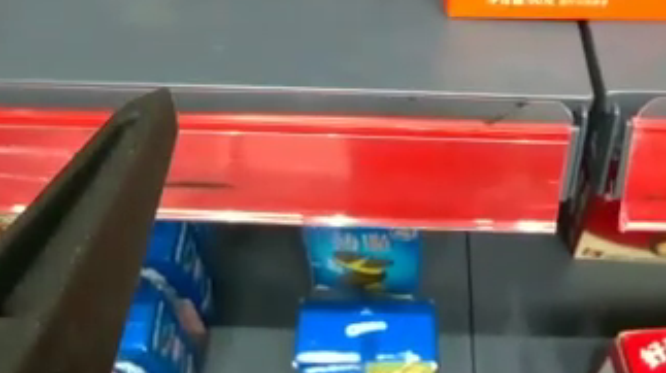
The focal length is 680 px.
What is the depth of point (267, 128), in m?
0.225
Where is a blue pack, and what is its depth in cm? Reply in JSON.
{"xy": [368, 343], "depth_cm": 47.9}
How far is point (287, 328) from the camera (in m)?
0.597
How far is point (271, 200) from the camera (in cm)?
24.0
